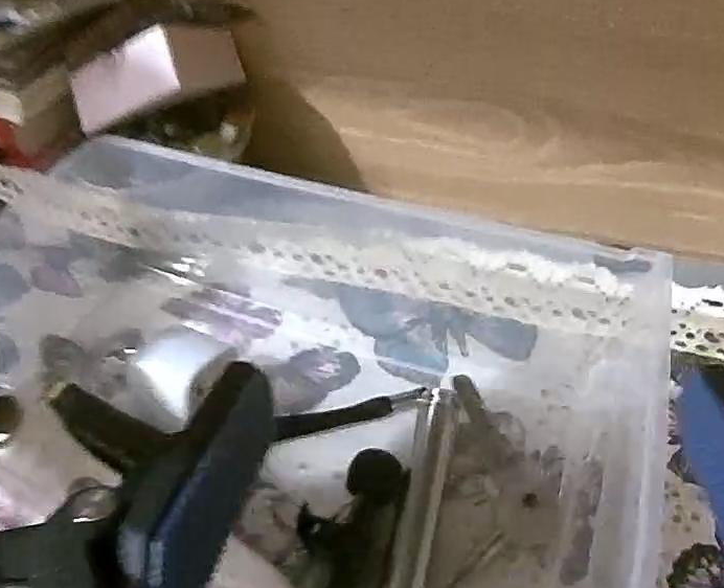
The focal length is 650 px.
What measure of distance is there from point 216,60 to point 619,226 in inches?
9.67

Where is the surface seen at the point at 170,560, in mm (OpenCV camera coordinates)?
(-26, 35, 77)

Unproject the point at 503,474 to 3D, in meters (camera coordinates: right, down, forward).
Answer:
(0.051, 0.069, 0.233)

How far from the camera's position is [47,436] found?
20.9cm

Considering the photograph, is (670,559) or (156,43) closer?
(670,559)

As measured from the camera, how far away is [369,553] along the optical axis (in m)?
0.210

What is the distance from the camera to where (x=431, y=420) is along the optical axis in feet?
0.787

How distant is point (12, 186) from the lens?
32.7cm

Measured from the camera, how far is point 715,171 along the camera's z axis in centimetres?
30.5

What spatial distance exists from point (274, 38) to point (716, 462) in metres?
0.322

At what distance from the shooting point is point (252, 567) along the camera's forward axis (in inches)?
7.73

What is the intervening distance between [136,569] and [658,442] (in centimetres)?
13.4

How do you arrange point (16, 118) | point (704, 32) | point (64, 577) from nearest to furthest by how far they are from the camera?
point (64, 577) < point (704, 32) < point (16, 118)

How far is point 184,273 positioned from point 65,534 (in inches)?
9.91

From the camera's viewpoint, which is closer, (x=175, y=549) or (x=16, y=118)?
(x=175, y=549)

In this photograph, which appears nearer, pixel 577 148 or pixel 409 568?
pixel 409 568

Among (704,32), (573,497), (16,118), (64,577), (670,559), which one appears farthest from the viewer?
(16,118)

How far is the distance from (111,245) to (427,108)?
18.6 centimetres

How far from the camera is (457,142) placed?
0.349m

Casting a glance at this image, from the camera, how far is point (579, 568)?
202 millimetres

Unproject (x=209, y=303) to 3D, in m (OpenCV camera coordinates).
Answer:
(-0.073, 0.006, 0.306)

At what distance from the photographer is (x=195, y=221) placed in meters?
0.313

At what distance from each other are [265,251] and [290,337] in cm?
5.5
